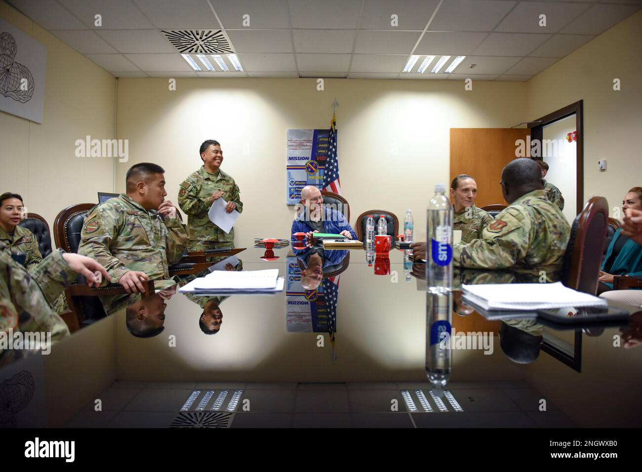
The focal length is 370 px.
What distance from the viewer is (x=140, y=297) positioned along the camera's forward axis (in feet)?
4.18

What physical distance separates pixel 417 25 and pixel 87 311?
3.90 meters

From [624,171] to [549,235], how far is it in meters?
3.15

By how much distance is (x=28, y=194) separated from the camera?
12.3 feet

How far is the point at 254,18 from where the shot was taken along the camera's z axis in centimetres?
367

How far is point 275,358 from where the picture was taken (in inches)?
22.3

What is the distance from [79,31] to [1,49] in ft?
2.66

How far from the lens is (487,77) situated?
5156mm

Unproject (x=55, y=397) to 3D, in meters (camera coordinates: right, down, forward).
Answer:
(-0.30, 0.18, 0.42)

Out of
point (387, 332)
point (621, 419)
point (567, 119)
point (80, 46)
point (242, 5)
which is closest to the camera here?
point (621, 419)

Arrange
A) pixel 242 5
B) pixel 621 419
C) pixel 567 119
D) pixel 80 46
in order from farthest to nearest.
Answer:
pixel 567 119 → pixel 80 46 → pixel 242 5 → pixel 621 419

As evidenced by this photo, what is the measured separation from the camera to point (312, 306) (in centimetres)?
90

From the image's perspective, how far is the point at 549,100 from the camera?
4801 mm

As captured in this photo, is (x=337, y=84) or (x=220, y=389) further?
(x=337, y=84)

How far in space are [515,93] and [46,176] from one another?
603cm

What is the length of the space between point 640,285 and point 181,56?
4.91 m

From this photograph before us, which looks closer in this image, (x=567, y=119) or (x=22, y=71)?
(x=22, y=71)

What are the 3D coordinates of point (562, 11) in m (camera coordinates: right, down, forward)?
(2.29, -2.14, 3.53)

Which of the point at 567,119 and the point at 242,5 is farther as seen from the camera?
the point at 567,119

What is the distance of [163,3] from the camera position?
11.2 feet

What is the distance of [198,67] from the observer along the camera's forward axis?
4.88 meters

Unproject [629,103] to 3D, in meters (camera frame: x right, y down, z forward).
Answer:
(3.00, -1.29, 3.61)

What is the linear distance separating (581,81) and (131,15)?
486cm
